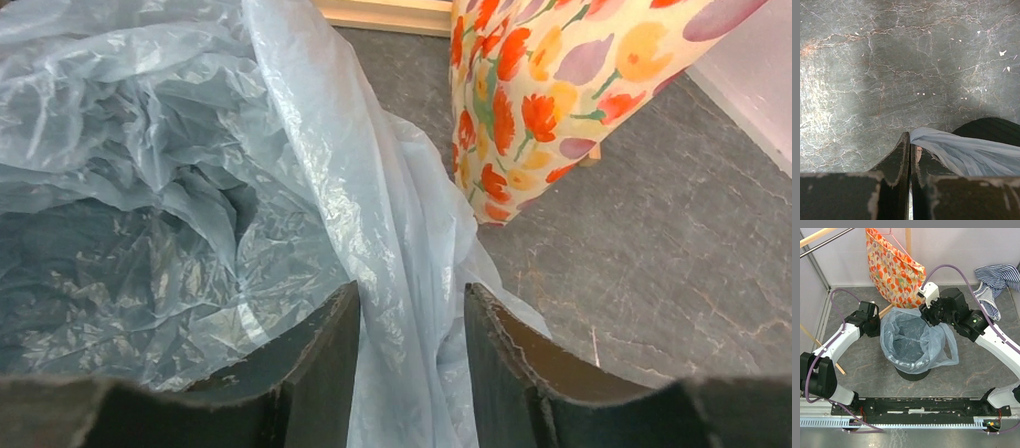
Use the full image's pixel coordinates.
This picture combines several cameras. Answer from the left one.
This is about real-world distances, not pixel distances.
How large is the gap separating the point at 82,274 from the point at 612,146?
0.47m

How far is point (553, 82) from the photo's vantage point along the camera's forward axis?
239 millimetres

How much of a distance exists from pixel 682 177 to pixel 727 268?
10.5 cm

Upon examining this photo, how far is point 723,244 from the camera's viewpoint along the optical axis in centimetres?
48.2

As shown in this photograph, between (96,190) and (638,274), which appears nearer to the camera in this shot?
(96,190)

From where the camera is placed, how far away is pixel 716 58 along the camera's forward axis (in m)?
0.52

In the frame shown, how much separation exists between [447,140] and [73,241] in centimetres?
33.2

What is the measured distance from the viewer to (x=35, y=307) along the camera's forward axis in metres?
0.23

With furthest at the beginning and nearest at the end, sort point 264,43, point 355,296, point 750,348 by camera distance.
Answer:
point 750,348, point 264,43, point 355,296

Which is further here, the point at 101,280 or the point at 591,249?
the point at 591,249

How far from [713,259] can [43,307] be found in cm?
55.6

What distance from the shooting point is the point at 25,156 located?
0.549ft

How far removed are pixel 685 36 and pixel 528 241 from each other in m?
0.31

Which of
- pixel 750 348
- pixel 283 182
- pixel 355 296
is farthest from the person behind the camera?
pixel 750 348

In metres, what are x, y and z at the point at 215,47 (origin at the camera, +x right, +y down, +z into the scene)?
(-0.066, -0.065, 0.180)

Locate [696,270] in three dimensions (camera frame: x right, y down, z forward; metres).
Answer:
(0.308, 0.048, 0.472)

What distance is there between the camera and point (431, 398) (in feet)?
0.49

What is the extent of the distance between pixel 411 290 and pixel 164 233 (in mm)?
174

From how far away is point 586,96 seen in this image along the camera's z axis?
222mm

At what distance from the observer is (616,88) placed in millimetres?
207

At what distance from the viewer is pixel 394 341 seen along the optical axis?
14.6 centimetres

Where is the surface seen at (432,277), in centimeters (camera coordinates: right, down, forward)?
(1.3, 1.8, 16.3)
